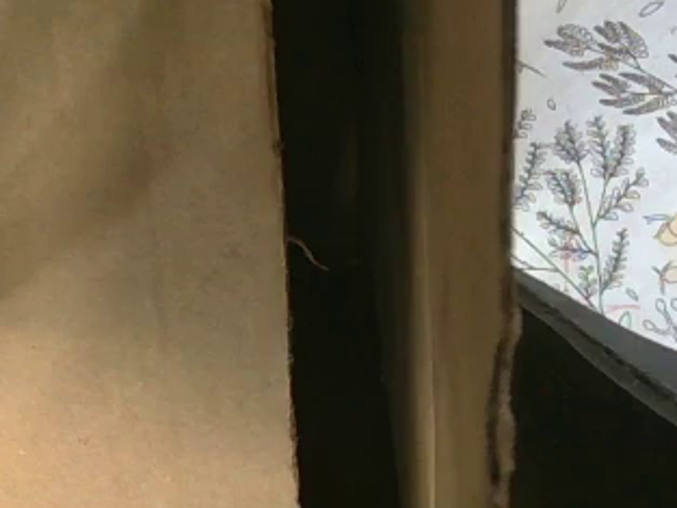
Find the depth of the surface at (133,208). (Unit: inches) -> About 5.0 in.
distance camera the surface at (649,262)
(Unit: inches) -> About 14.1 in.
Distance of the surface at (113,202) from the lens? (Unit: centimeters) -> About 12.7 cm.
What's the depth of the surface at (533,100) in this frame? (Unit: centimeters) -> About 32.5 cm.
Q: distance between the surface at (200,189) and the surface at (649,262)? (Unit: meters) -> About 0.267 m.
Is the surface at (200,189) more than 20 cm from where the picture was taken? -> No.
